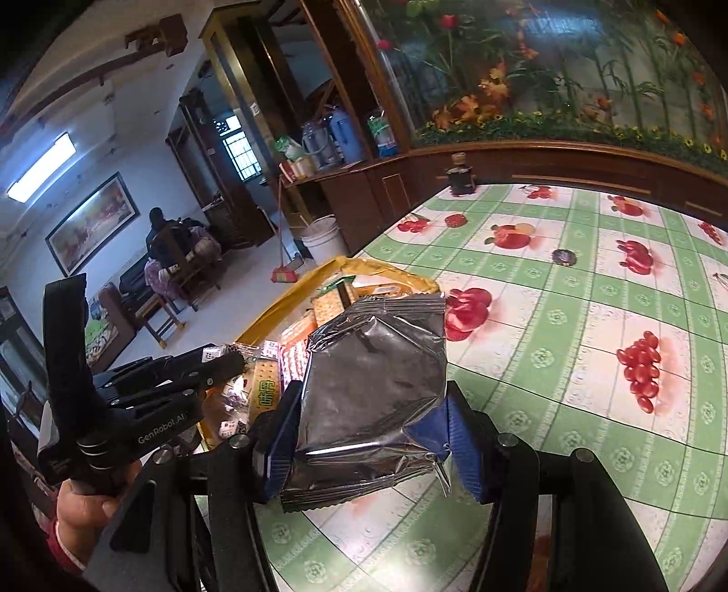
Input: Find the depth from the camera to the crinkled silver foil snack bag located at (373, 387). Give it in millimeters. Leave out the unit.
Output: 106
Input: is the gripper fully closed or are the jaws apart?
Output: Jaws apart, with a packet between them.
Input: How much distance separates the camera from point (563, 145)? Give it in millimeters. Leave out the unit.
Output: 784
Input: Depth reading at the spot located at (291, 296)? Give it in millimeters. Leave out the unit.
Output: 382
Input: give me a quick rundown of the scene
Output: A wrist-view camera looks over a table with a green and white fruit-print cover, with a shiny packet at the gripper and a yellow-edged container of wrapped snacks behind it. A second handheld gripper is on the left. The room beyond has a framed picture, a person sitting on a chair, a broom and a white bucket.
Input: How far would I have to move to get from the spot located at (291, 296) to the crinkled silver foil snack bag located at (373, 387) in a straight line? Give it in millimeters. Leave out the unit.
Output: 303
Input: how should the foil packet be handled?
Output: Grip it gently by the sides so the wrapper doesn't burst and the contents don't get crushed.
